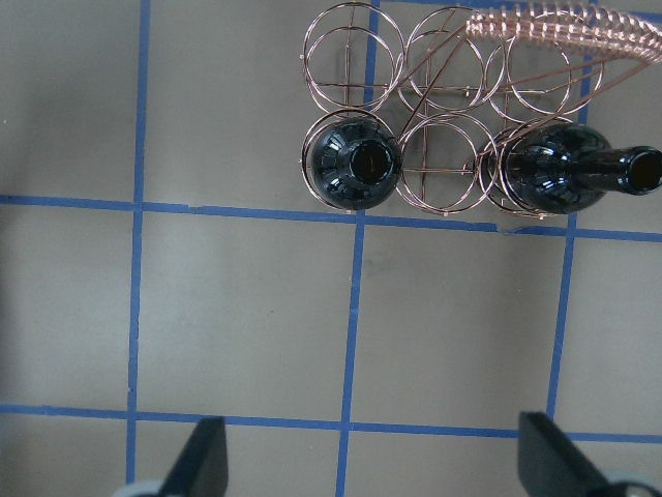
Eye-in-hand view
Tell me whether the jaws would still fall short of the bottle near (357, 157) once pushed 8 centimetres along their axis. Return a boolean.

True

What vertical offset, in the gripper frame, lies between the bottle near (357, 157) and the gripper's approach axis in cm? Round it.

Up 10 centimetres

